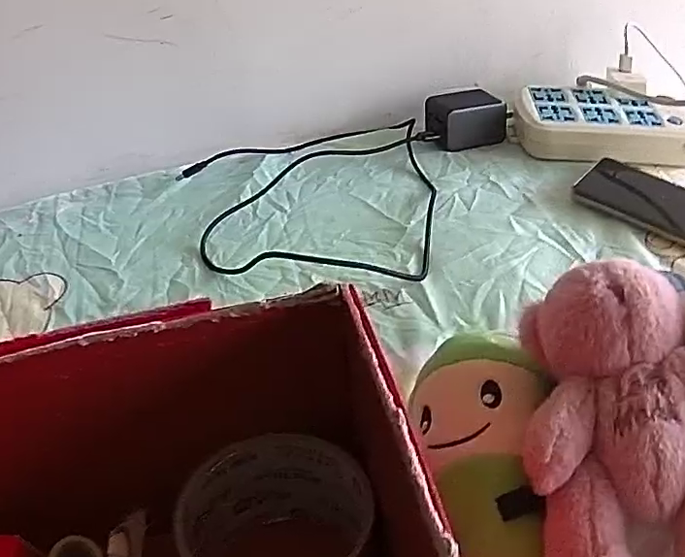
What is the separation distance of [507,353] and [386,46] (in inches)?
15.53

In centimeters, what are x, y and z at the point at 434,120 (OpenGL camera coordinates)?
(8.3, 13.9, -62.4)

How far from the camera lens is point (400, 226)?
53.4 centimetres

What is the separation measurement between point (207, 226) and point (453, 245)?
18.8 cm

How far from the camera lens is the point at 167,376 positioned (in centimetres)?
27.2

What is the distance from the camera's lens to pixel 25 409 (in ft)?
0.864

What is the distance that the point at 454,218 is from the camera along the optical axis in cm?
53.8

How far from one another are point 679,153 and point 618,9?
6.47 inches

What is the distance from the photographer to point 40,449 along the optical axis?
27.6 cm

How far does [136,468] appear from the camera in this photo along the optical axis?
294 millimetres

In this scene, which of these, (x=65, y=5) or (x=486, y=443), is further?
(x=65, y=5)

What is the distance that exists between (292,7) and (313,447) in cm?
42.3

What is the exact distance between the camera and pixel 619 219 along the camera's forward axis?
527 millimetres

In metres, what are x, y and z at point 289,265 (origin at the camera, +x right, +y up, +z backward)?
(-0.037, 0.009, -0.507)

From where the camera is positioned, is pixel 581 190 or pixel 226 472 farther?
pixel 581 190

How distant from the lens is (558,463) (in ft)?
0.818

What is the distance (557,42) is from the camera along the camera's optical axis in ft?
2.135

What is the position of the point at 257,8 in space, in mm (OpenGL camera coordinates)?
(-62, 231, -585)

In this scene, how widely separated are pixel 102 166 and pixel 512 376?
45.7 centimetres

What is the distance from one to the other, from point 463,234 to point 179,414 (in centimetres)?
29.6

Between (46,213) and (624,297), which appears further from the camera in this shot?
(46,213)
